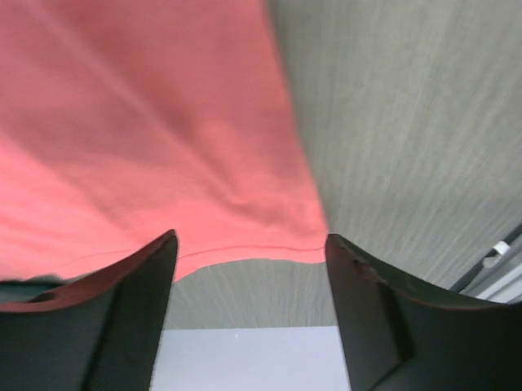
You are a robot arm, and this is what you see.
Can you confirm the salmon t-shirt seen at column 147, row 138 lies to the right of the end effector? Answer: no
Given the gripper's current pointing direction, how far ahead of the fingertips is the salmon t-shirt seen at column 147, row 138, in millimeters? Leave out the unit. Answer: 39
